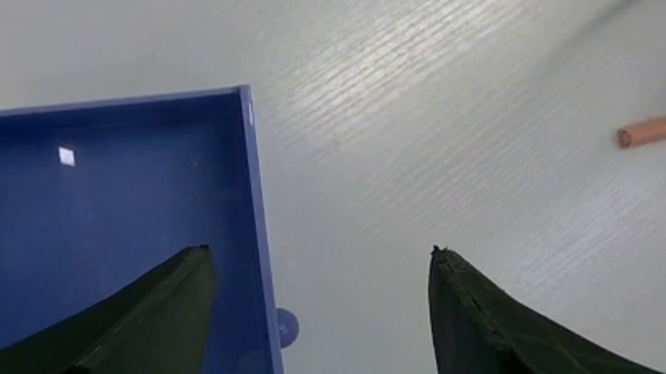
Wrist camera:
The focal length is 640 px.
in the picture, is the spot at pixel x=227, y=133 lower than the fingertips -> No.
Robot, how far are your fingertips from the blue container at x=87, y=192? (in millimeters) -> The gap is 211mm.
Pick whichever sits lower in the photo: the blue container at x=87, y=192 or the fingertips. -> The fingertips are lower in the photo.
